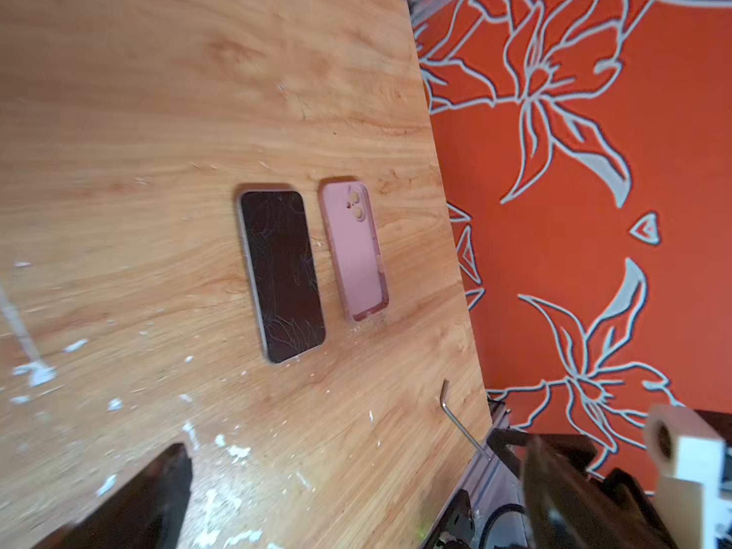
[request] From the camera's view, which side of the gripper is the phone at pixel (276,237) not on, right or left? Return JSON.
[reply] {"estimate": "right"}
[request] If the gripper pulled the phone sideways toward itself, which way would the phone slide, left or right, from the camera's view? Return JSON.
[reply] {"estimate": "right"}
